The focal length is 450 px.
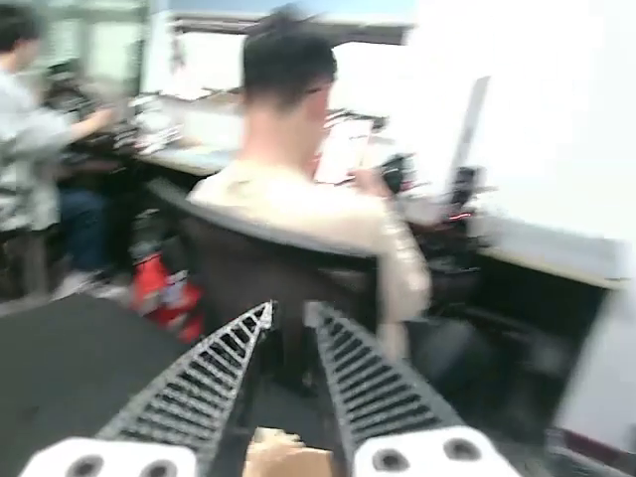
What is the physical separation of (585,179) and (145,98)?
6.907ft

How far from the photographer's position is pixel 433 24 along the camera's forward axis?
1.737 metres

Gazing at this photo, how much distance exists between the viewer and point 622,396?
1508 millimetres

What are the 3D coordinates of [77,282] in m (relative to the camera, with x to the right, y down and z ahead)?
(-1.056, 0.226, 2.035)

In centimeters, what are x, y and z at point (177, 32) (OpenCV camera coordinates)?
(-72.0, -106.6, 241.6)

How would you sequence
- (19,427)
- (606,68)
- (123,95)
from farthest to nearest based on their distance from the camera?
(123,95) > (606,68) > (19,427)

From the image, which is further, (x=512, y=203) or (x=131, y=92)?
(x=131, y=92)

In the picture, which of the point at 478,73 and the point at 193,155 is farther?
the point at 193,155

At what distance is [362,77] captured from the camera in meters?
1.939

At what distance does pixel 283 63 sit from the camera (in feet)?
2.200

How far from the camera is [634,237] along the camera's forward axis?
1520 millimetres

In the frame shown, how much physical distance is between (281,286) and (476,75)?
1.391m

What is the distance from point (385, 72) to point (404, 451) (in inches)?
77.25

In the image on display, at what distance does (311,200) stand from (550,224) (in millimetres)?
1302

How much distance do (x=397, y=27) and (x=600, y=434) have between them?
167.9 cm

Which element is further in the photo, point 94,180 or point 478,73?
point 94,180

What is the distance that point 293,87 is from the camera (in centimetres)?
68.5

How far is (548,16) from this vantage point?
1529mm

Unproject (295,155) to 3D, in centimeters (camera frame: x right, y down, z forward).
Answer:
(-2.7, -12.5, 73.1)

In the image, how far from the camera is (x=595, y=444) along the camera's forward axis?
1595mm

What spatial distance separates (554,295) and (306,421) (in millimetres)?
1281

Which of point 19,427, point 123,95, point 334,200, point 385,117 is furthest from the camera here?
point 123,95

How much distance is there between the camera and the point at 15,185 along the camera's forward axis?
166.0cm
